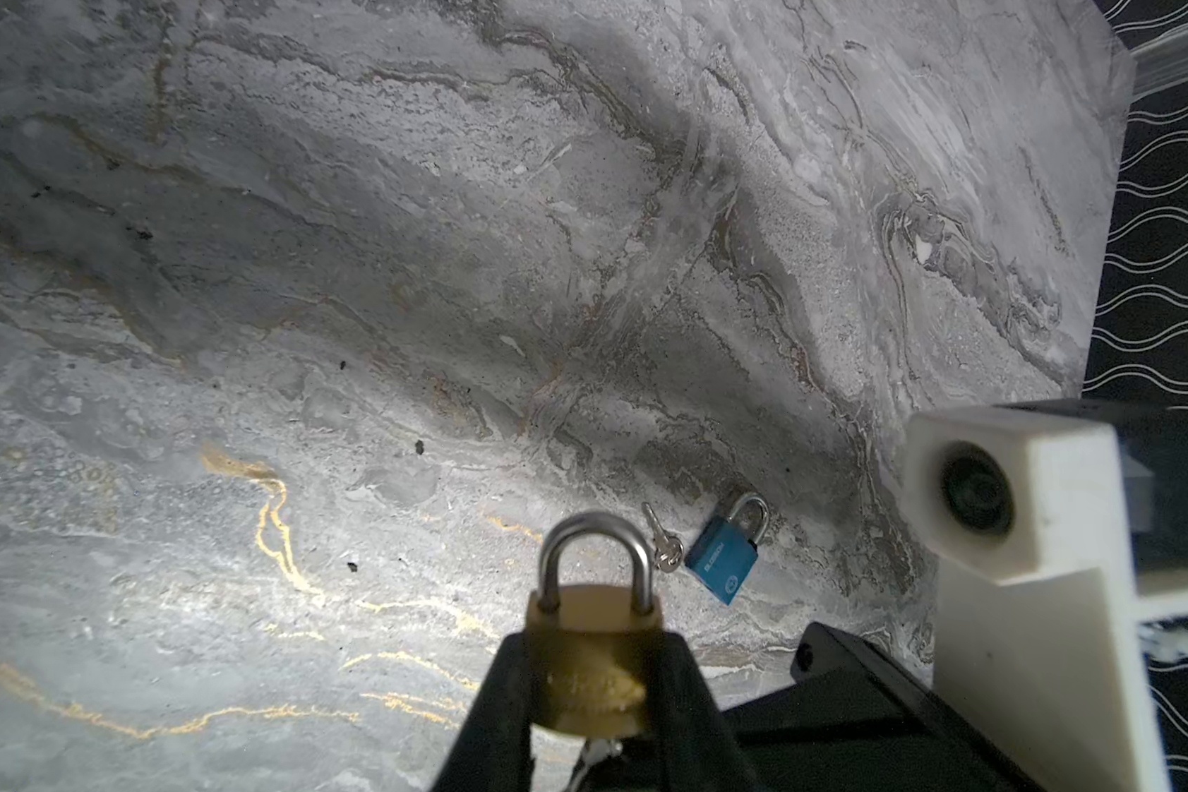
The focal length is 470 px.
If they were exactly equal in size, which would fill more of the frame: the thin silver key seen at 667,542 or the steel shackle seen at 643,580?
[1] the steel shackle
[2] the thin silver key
[1]

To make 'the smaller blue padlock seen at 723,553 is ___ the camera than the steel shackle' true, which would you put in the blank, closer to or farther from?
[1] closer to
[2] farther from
[2]

